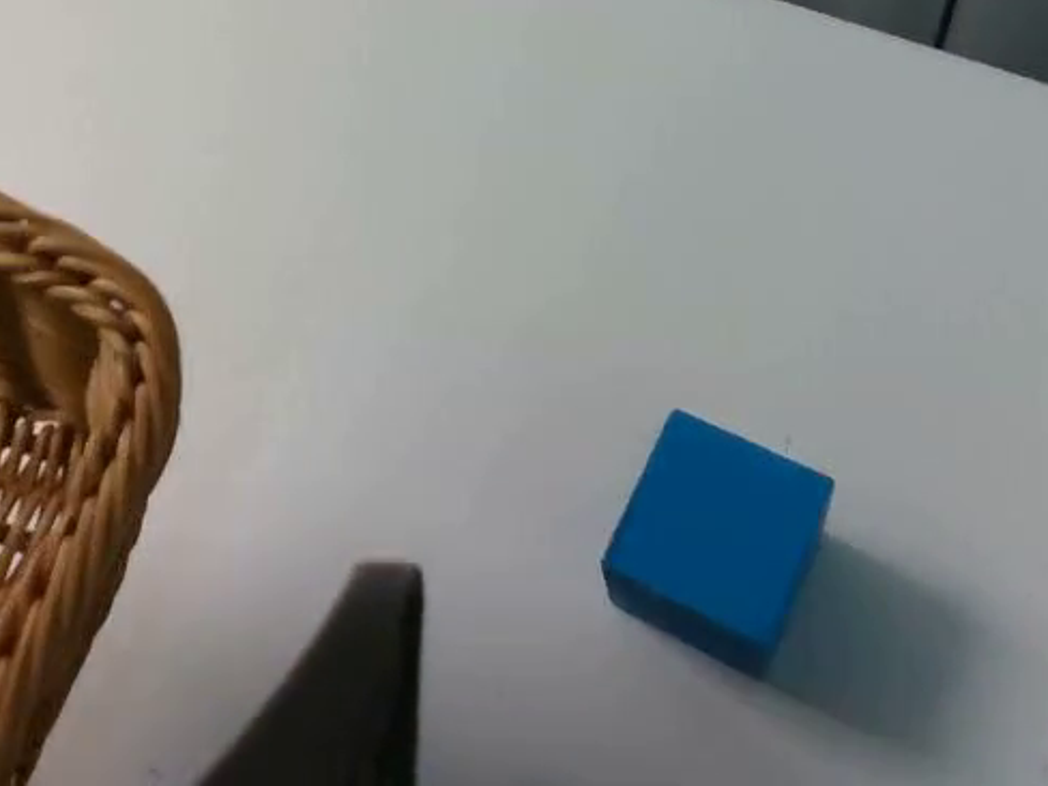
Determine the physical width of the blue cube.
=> I'd say 51 millimetres.
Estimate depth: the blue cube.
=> That's 360 millimetres.
